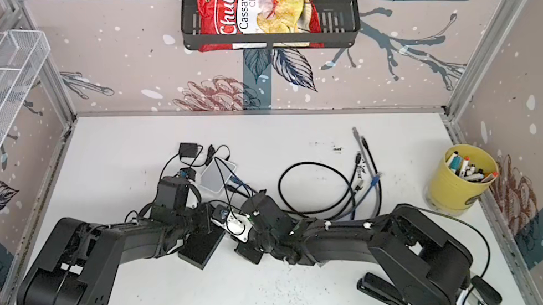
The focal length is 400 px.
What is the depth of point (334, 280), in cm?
89.7
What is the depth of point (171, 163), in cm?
78.4
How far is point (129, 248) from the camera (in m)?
0.597
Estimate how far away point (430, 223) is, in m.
0.557
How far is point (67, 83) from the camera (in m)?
1.208
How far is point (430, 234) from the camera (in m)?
0.548
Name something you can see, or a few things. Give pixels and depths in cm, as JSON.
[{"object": "dark ethernet cable", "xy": [364, 139], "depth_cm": 117.6}, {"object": "yellow cup with pens", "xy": [464, 172], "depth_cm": 93.9}, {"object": "red cassava chips bag", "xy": [239, 9], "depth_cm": 91.3}, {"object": "black stapler", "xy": [377, 287], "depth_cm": 85.6}]
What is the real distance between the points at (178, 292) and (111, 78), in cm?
66.3
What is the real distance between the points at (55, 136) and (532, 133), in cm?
129.1
